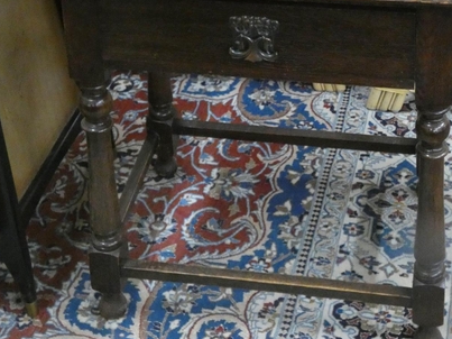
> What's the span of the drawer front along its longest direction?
~0.49 metres
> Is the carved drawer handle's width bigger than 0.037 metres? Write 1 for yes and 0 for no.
1
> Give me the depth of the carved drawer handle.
~2.11 metres
